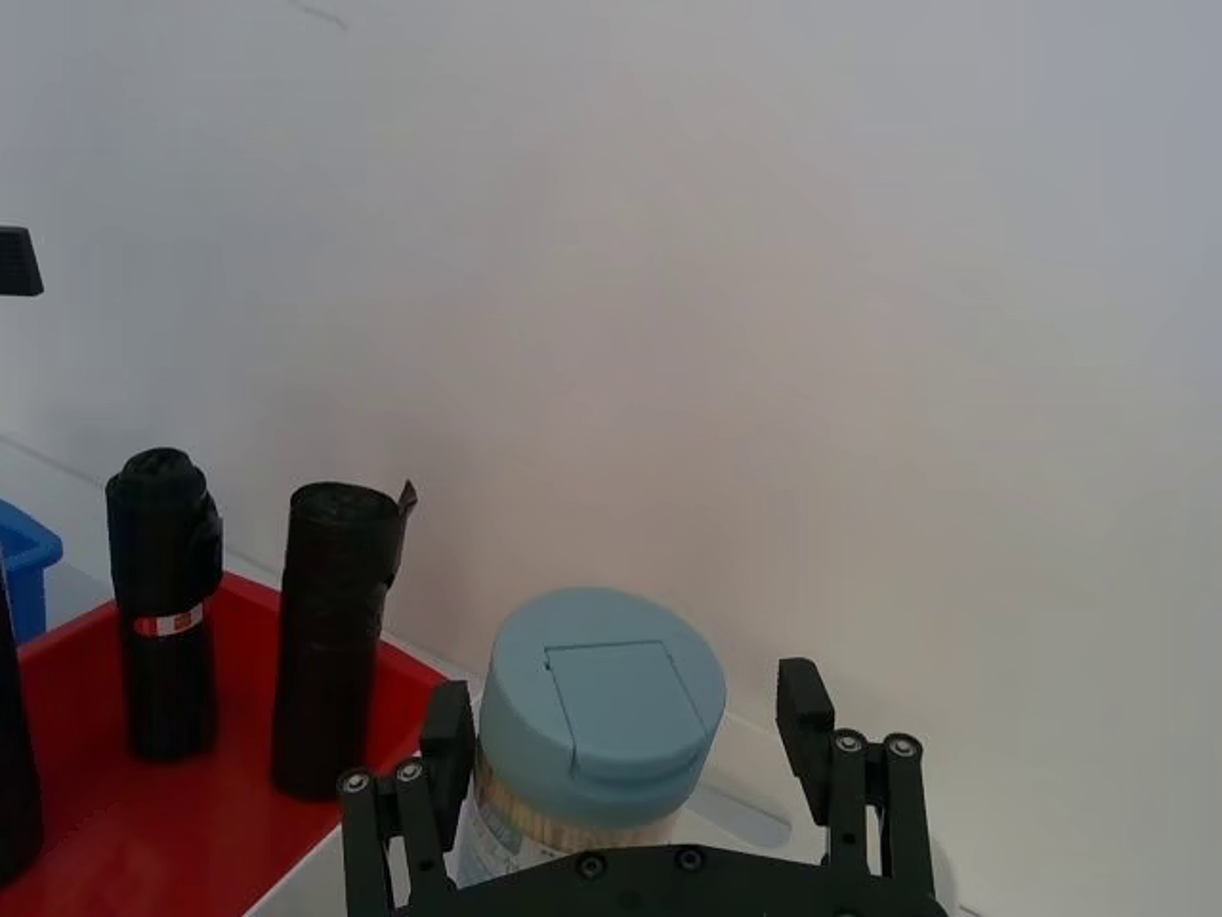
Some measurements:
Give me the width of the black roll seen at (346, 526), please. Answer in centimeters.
About 4.3cm.
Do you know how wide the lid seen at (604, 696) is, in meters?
About 0.046m.
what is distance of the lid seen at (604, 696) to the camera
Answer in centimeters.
About 15.0cm.
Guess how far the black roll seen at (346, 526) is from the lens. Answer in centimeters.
About 31.2cm.
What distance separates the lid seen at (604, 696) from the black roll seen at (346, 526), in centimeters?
About 19.6cm.
